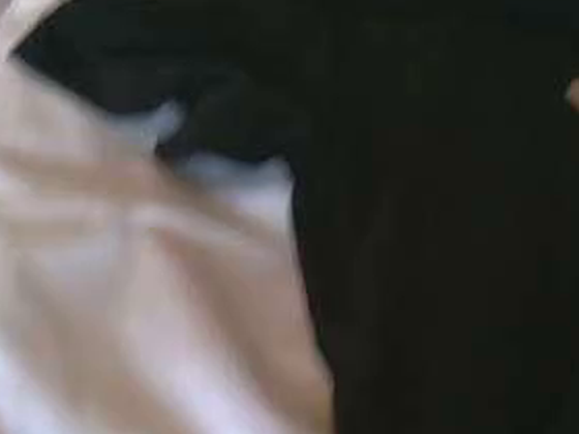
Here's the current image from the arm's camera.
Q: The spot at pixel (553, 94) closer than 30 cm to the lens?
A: No
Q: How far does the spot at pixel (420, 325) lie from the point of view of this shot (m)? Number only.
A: 0.339
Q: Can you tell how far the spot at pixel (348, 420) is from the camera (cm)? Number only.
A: 30.1
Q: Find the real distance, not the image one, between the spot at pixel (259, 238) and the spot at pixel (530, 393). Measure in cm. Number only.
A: 15.1
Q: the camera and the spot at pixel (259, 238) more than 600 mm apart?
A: No
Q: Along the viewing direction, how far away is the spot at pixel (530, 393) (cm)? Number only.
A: 31.3
